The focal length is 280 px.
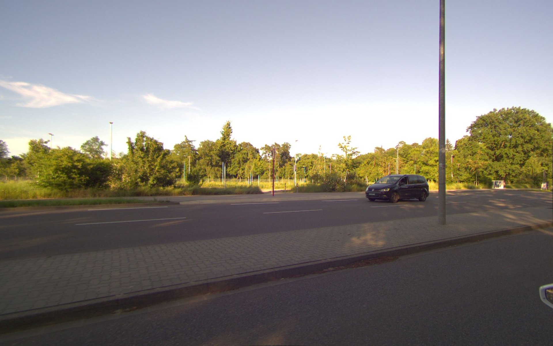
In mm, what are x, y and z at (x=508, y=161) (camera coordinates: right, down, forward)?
(55917, -3070, 68944)

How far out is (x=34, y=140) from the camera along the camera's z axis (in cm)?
3297

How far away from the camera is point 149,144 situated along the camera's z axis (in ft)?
68.3

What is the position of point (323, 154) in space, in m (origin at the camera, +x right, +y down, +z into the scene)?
(8.62, -3.74, 55.18)

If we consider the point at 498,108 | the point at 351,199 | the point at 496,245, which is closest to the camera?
the point at 496,245

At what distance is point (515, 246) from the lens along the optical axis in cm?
592

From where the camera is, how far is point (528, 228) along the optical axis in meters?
7.92

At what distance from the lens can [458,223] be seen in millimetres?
7748

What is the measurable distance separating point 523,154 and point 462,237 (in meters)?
88.2

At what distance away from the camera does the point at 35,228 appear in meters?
6.79

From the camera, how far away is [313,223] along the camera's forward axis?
755 centimetres

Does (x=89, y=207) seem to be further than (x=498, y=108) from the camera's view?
No

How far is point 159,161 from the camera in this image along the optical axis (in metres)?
21.1

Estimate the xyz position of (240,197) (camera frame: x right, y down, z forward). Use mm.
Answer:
(-2110, 1183, 15660)

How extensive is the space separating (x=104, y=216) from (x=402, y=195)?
1566cm

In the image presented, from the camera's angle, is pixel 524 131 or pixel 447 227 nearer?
pixel 447 227

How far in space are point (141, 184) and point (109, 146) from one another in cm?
2225

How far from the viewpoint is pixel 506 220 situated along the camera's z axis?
27.8ft

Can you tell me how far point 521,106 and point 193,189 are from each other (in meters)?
87.6

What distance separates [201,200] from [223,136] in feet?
40.0

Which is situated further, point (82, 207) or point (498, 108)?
point (498, 108)

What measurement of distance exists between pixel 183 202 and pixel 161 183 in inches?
381

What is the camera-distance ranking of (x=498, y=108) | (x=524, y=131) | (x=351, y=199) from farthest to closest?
(x=498, y=108) > (x=524, y=131) > (x=351, y=199)
